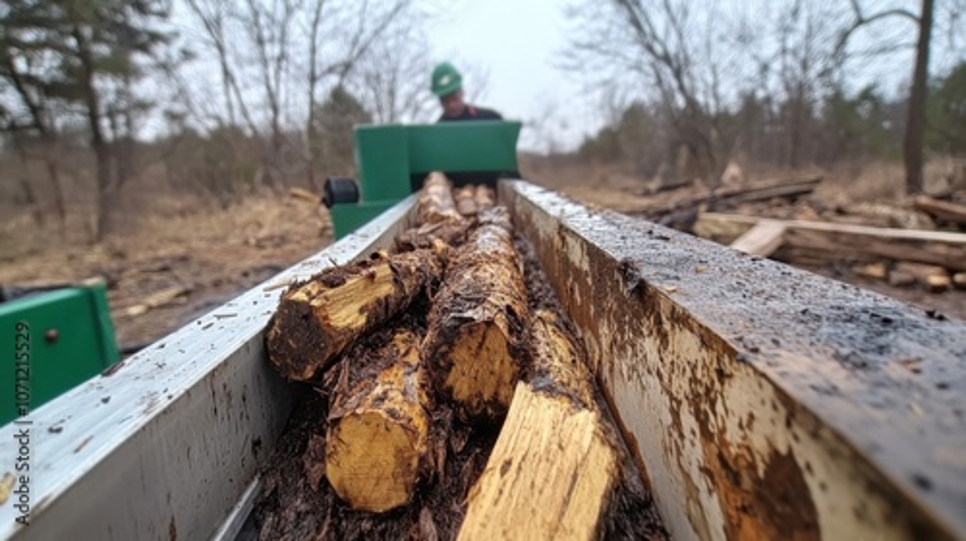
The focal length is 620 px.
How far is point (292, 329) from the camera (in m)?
1.309
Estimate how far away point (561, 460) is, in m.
1.127
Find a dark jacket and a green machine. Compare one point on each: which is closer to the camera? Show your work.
Dark jacket: at (472, 114), depth ~ 478.9 cm
Green machine: at (414, 161), depth ~ 384.0 cm
Depths: 384.0 < 478.9
Answer: green machine
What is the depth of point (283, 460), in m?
1.311
